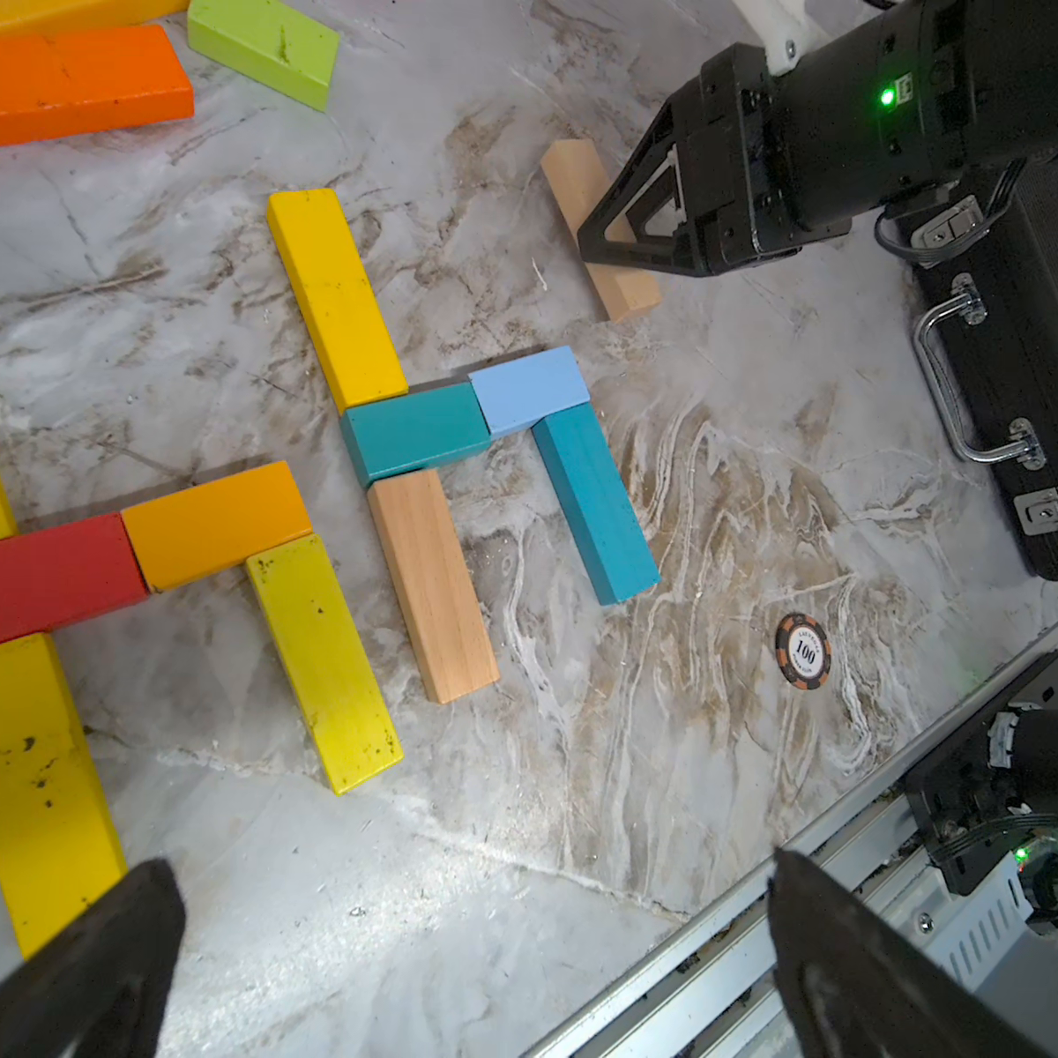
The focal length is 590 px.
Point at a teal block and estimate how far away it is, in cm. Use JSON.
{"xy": [579, 460], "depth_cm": 28.5}
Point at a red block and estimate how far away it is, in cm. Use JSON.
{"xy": [38, 582], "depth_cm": 19.3}
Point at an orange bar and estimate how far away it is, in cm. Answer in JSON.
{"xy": [15, 90], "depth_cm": 21.9}
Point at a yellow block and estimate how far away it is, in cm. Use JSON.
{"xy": [3, 692], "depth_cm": 18.5}
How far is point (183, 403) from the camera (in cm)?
23.5
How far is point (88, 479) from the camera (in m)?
0.217
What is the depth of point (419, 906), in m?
0.235
